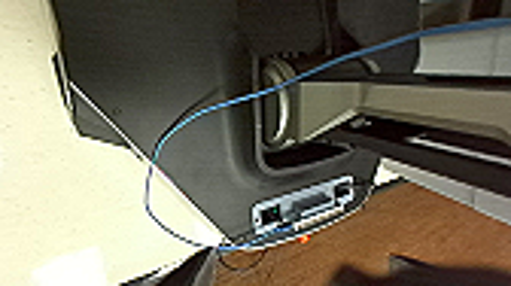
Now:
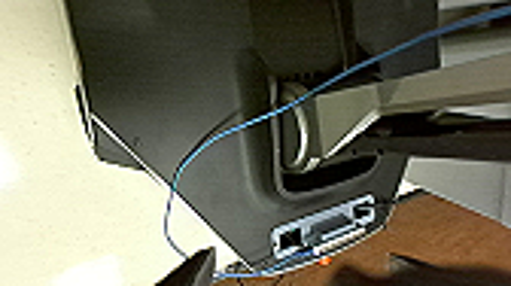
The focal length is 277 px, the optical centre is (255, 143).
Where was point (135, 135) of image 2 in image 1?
[115, 105]
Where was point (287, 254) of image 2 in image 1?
[268, 229]
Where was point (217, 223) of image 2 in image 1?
[198, 199]
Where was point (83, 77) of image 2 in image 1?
[61, 45]
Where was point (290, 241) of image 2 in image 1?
[270, 218]
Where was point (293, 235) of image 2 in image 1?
[273, 211]
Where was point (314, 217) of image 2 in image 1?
[295, 194]
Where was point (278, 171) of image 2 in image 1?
[259, 148]
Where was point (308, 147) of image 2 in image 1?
[288, 122]
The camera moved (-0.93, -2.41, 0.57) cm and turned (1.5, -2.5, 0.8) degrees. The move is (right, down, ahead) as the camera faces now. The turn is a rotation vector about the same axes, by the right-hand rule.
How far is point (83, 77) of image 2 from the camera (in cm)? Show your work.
Same point in image 1: (61, 45)
Lens distortion: small
With the camera's turn undone = (61, 45) rotated by (-1.5, 2.5, -0.8) degrees = (79, 58)
Disparity in y = 58 - 77 = -19 px
Pixels from centre = 58 - 143 = -85 px
Depth = (focal length * move down - pixels from centre * move ahead) / disparity = (277 * (-2.41) - (-85) * 0.57) / (-19) = (-667.57 - (-48.45)) / (-19) = -619.12 / (-19) = 32.6 cm
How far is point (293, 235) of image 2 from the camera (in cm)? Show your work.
Same point in image 1: (273, 211)
Lens distortion: small
With the camera's turn undone = (273, 211) rotated by (-1.5, 2.5, -0.8) degrees = (286, 219)
Disparity in y = 219 - 235 = -16 px
Pixels from centre = 219 - 143 = 76 px
Depth = (focal length * move down - pixels from centre * move ahead) / disparity = (277 * (-2.41) - 76 * 0.57) / (-16) = (-667.57 - 43.32) / (-16) = -710.89 / (-16) = 44.4 cm
